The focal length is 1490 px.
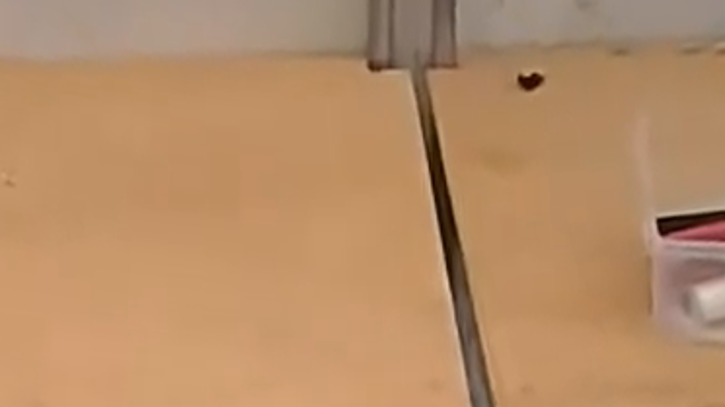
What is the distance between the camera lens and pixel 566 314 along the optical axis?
4.297 ft

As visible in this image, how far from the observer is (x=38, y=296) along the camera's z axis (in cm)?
139.5

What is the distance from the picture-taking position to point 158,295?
1386mm

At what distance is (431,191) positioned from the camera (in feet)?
4.726

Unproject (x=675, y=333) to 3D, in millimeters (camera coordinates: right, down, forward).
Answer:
(274, 115, 1297)

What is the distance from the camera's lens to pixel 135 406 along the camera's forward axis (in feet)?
4.378

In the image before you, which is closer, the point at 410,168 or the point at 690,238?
the point at 690,238

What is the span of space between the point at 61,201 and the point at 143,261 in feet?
0.321

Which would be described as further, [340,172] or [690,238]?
[340,172]

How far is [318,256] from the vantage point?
1388 millimetres

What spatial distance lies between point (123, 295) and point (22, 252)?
0.100 metres

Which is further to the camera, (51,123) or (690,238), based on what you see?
(51,123)

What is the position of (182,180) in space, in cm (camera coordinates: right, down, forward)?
(-16.9, -2.3, 144.5)

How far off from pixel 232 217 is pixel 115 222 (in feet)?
0.348

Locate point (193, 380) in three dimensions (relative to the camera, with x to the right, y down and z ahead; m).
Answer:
(-0.140, 0.148, 1.290)

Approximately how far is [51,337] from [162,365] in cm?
11.2

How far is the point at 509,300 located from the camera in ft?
4.360

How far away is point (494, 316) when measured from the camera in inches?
52.36

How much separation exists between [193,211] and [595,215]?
14.82 inches

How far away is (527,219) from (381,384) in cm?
27.7

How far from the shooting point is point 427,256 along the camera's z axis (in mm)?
1391
